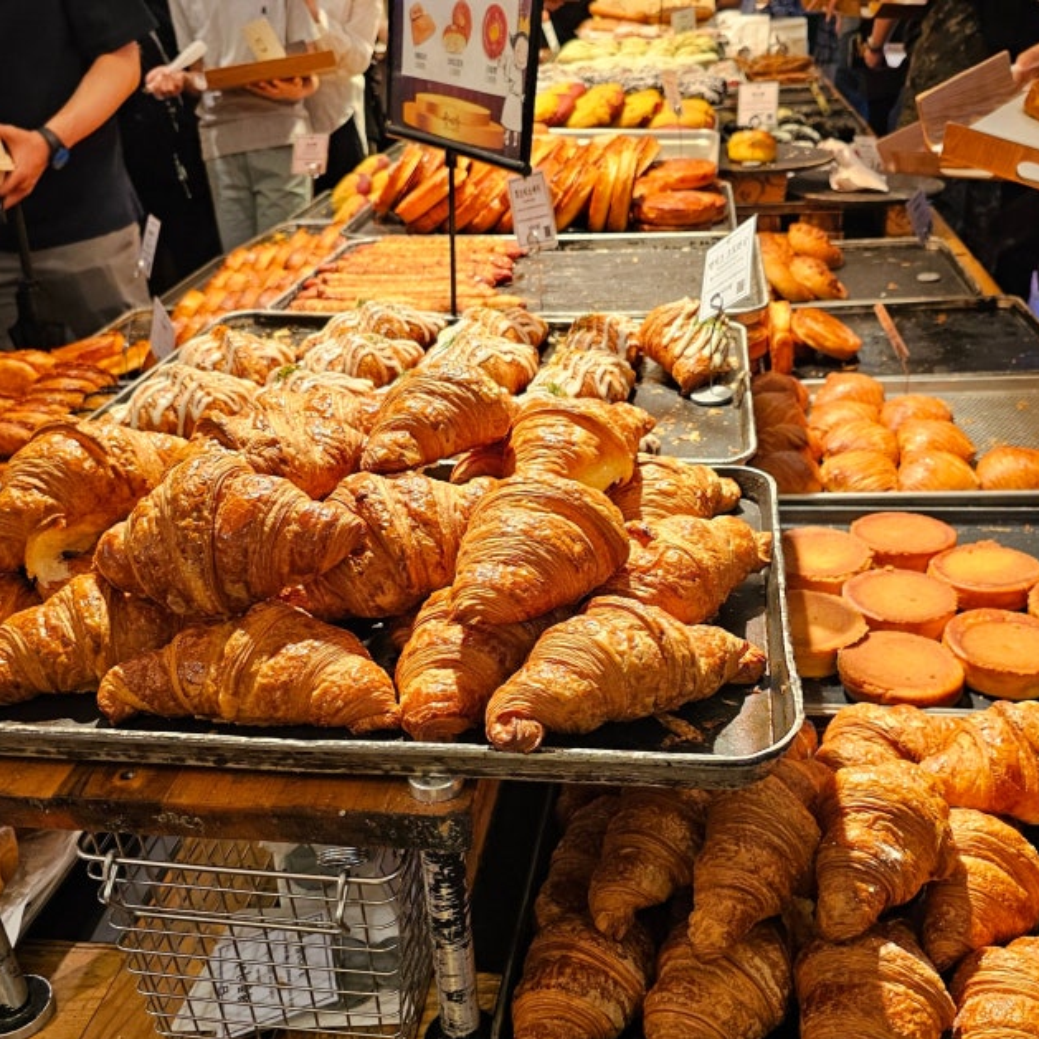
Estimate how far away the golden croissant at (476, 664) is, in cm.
53.2
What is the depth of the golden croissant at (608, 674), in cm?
52.7
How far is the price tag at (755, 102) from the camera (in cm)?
202.1
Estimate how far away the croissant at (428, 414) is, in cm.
62.2
